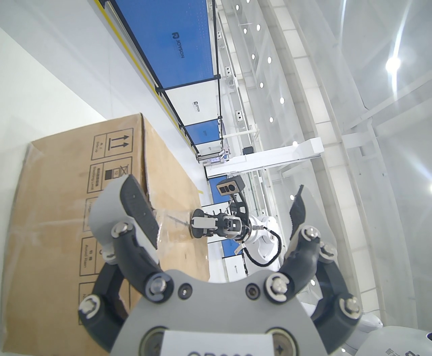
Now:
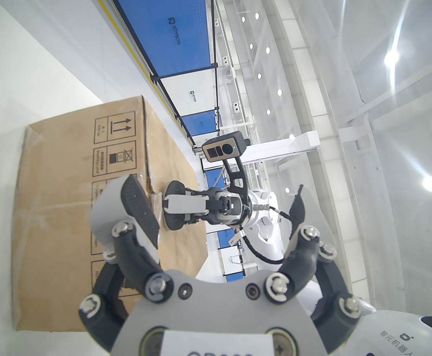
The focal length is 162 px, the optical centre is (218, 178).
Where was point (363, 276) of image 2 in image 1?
[372, 286]
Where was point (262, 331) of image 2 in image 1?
on the gripper
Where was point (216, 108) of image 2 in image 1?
[220, 117]
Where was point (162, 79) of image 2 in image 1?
[166, 91]
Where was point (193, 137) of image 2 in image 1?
[197, 145]
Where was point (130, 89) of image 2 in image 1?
[135, 101]
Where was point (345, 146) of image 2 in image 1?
[350, 153]
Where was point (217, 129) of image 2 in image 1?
[220, 137]
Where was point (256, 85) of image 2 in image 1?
[258, 93]
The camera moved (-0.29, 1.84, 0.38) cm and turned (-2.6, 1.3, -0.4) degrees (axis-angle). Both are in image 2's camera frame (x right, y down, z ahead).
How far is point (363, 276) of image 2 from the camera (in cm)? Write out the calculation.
In image 1: (372, 286)
Lens distortion: too large to triangulate
Depth by eye ≈ 471.1 cm
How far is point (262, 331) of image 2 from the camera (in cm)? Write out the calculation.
In image 1: it moves with the camera, so can't triangulate
Depth by eye ≈ 5.0 cm
